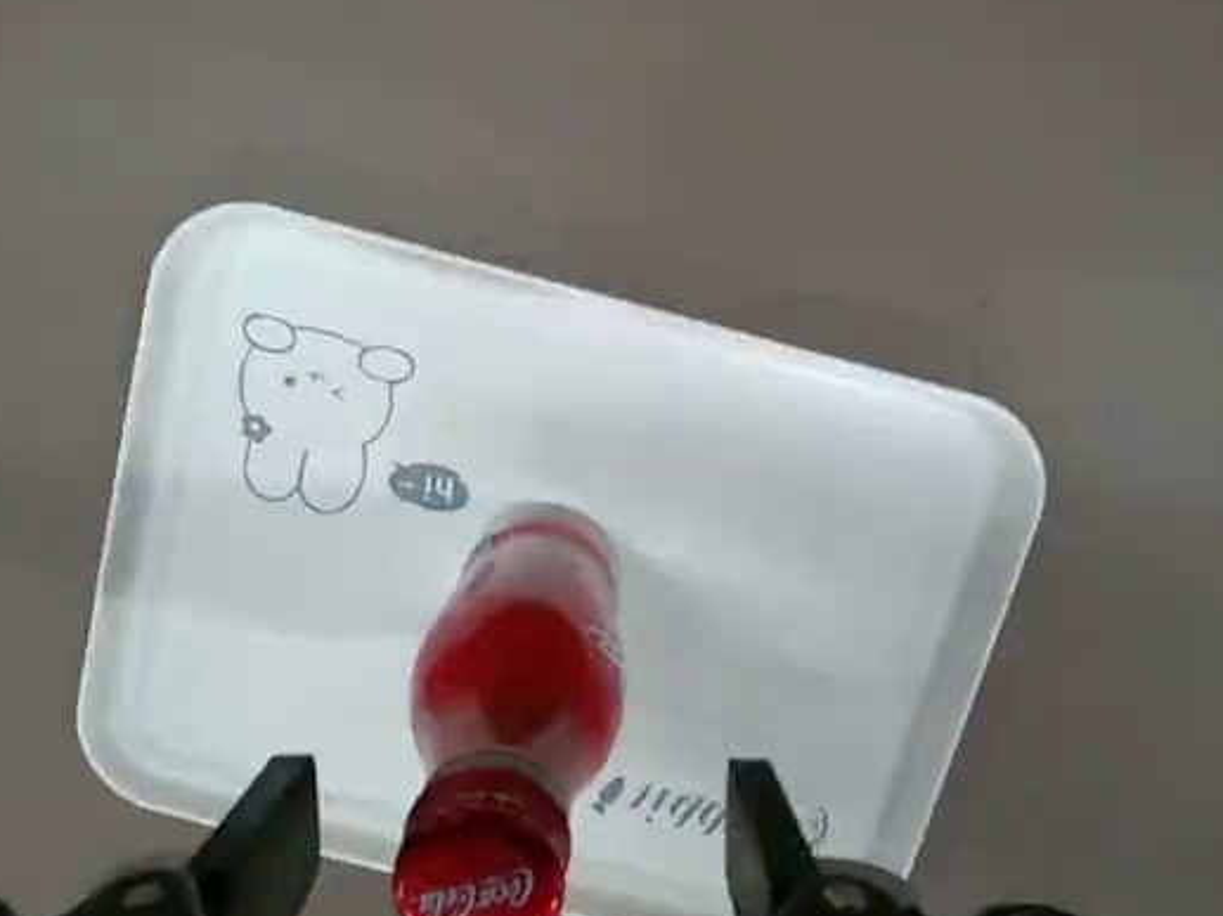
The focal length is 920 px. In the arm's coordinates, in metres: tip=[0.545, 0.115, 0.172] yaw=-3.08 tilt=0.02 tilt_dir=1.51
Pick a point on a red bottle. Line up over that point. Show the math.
Red bottle: pixel (519, 666)
Where the gripper would land: (525, 788)
Offset right in the image: about -0.003 m
Offset up in the image: about 0.008 m
Image right, in the arm's axes = (cos(yaw), sin(yaw)) = (cos(-3.08), sin(-3.08)) = (-0.998, -0.062)
Image up, in the arm's axes = (-sin(yaw), cos(yaw)) = (0.062, -0.998)
Move = offset right * image right + offset up * image up = -0.003 * (-0.998, -0.062) + 0.008 * (0.062, -0.998) = (0.003, -0.008) m
Target = tip + move = (0.545, 0.115) + (0.003, -0.008) = (0.548, 0.107) m
Length of the move = sqrt(0.003^2 + (-0.008)^2) = 0.009 m
Lined up before the move (within 0.02 m)? 0.009 < 0.02, so yes
